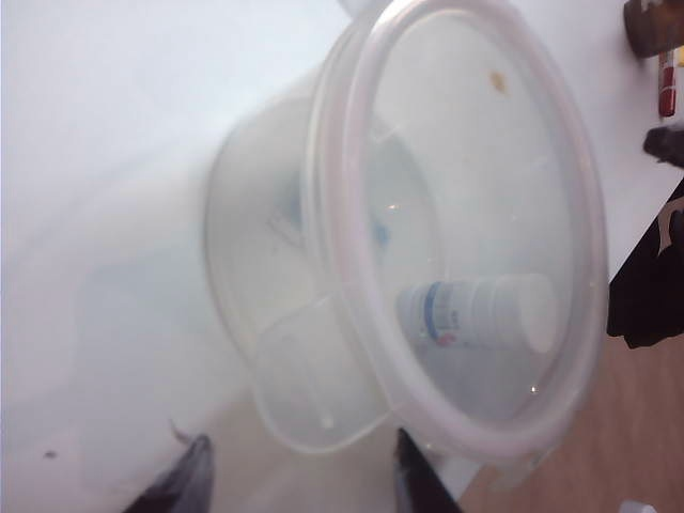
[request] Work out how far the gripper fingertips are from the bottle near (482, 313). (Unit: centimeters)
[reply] 12.3 cm
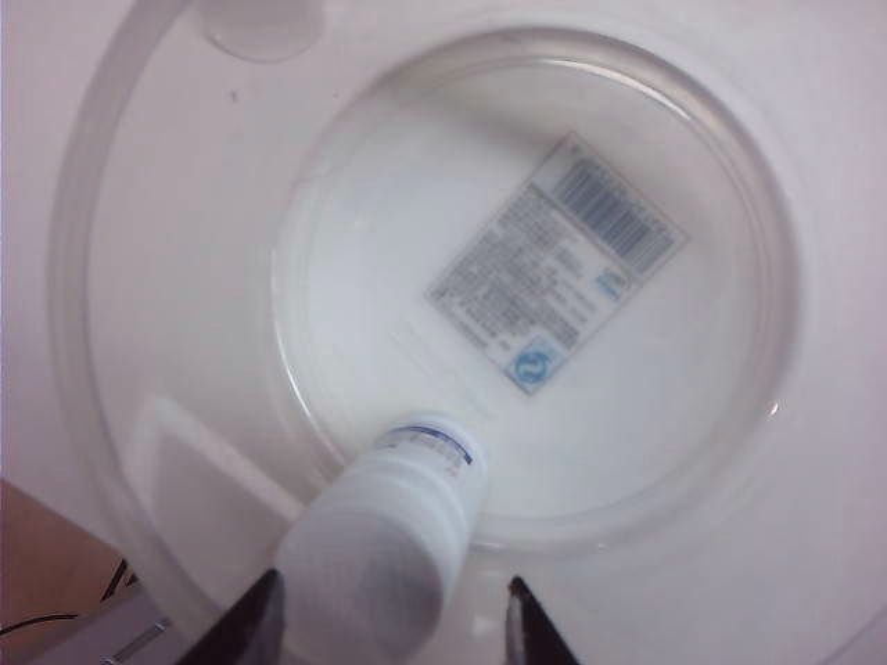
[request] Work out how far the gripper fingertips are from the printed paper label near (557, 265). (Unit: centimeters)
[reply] 10.0 cm
